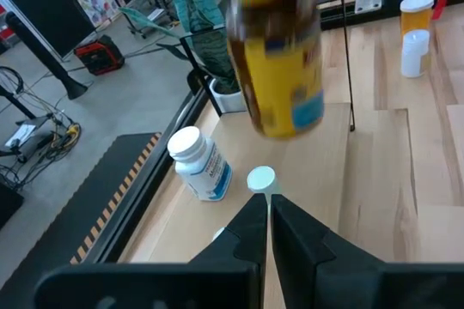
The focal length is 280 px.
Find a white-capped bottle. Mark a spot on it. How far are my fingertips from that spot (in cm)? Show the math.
Where the fingertips would meet: at (268, 205), depth ≈ 11.0 cm
White-capped bottle: at (203, 168), depth ≈ 29.9 cm
Forward = object depth - fingertip depth = 29.9 - 11.0 = 18.9 cm
Right of the fingertips ≈ -5.3 cm
Down from the fingertips ≈ -0.7 cm
Distance = sqrt(forward^2 + right^2 + down^2) = sqrt(18.9^2 + (-5.3)^2 + (-0.7)^2) = 19.6 cm
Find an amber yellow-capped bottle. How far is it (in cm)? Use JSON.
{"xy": [273, 26], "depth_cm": 18.5}
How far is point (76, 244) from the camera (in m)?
1.71
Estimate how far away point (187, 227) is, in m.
0.33
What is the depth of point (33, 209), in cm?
218.8
